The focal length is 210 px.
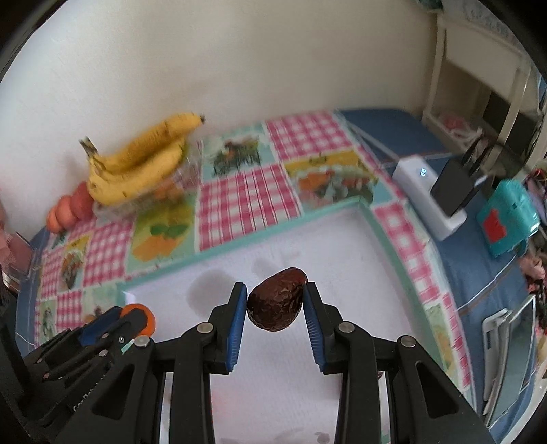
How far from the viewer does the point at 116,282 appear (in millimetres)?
229

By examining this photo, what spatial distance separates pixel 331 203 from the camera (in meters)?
0.23

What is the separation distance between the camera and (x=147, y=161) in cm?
25.0

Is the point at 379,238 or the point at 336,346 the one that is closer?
the point at 336,346

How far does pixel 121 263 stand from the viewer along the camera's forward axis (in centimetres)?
24.1

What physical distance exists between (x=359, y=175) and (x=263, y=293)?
218 mm

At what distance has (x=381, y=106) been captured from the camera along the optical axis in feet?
1.14

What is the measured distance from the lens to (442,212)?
0.18 metres

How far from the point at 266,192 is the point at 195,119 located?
0.14m

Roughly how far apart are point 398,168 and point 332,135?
0.12 meters

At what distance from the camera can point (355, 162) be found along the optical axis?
271mm

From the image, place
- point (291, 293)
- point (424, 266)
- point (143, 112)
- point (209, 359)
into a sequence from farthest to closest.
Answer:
point (143, 112) > point (424, 266) > point (291, 293) > point (209, 359)

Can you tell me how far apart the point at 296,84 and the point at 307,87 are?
2.3cm

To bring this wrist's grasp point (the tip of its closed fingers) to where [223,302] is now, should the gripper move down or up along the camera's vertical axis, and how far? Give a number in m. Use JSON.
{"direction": "down", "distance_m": 0.030}

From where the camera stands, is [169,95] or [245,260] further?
[169,95]

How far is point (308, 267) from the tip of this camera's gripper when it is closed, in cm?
7.9

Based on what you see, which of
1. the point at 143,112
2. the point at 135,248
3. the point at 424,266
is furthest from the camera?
the point at 143,112

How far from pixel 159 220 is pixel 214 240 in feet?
0.35

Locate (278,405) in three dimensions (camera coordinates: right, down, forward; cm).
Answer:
(0.5, 15.4, 14.3)

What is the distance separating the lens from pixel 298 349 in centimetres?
16.7

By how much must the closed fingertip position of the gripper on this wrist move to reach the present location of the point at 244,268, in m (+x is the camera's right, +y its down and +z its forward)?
(-0.029, -0.002, 0.080)

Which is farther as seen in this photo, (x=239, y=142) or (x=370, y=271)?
(x=239, y=142)

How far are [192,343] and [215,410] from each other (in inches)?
6.12

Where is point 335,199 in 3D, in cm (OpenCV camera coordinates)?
(7.2, -4.0, 23.1)

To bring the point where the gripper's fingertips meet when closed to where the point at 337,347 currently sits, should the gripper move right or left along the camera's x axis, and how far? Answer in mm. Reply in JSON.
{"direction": "right", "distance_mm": 23}

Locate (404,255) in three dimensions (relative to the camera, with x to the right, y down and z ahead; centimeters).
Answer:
(14.1, 2.2, 19.2)

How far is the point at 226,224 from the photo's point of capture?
0.24 metres
